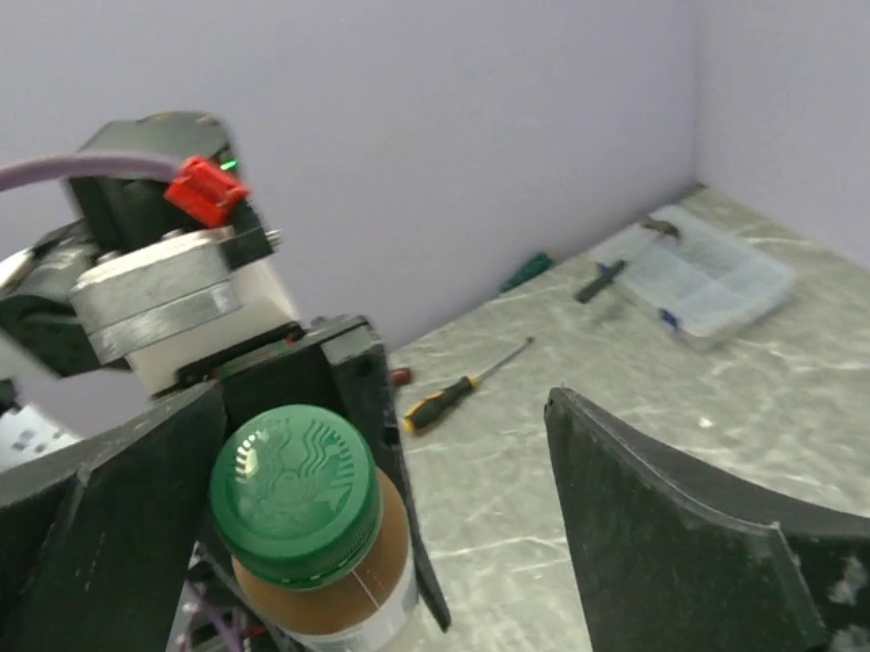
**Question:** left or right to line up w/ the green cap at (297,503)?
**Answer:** left

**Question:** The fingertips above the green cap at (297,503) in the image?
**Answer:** yes

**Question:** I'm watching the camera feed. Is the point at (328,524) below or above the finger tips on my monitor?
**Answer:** below

